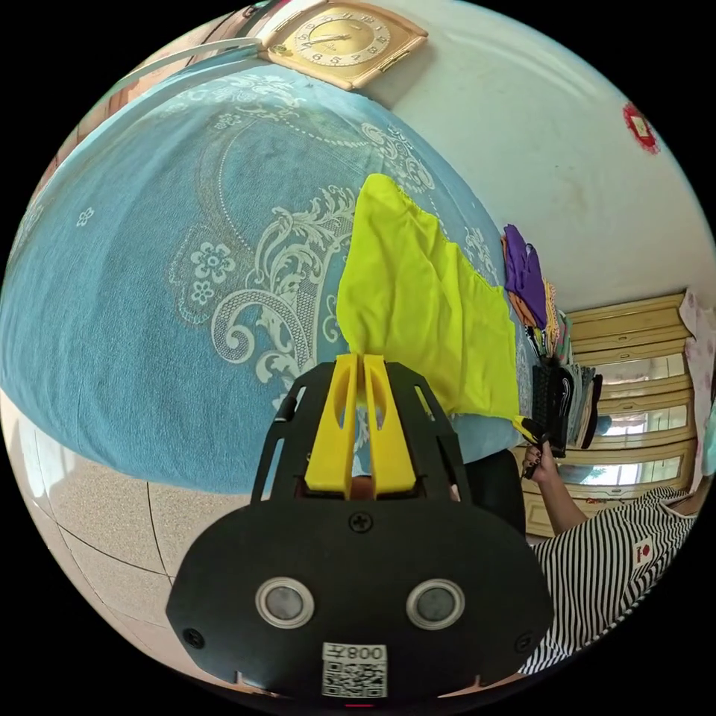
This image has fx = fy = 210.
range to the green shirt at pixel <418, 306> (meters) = 0.289
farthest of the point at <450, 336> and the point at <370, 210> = point at <450, 336>
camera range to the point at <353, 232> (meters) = 0.244
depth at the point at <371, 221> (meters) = 0.255
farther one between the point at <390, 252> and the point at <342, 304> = point at <390, 252>
